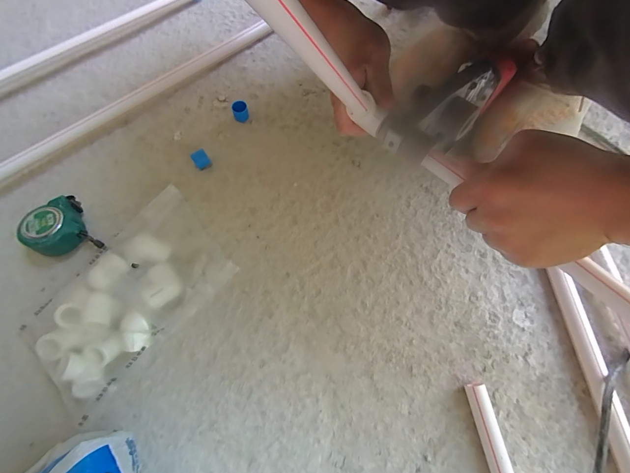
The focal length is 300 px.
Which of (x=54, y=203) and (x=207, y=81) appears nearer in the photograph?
(x=54, y=203)

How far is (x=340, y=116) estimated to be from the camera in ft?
1.099

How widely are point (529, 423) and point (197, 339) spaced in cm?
37.4

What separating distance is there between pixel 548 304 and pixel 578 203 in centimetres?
20.1

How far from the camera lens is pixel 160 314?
13.67 inches

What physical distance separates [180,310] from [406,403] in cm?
27.0

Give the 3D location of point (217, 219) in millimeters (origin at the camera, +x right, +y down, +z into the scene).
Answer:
(-130, -23, 409)

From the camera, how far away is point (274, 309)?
1.204 ft

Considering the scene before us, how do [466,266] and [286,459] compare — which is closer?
[286,459]

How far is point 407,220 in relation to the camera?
0.406 metres

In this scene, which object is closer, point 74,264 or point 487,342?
point 487,342

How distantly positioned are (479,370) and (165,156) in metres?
0.493

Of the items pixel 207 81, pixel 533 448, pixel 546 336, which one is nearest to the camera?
pixel 533 448

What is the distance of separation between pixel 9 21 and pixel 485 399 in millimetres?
989

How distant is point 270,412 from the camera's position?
0.330 m

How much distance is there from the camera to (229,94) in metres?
0.487

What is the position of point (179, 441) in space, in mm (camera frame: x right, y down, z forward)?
(-145, 219, 325)

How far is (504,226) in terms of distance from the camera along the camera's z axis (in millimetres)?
239

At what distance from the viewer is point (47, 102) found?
1.596 feet

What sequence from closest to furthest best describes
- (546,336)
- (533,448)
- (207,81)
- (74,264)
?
(533,448)
(546,336)
(74,264)
(207,81)

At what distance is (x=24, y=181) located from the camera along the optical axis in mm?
438

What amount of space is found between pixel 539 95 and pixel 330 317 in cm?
38.6

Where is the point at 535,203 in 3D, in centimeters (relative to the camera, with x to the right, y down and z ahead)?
(16.3, -2.4, 22.5)
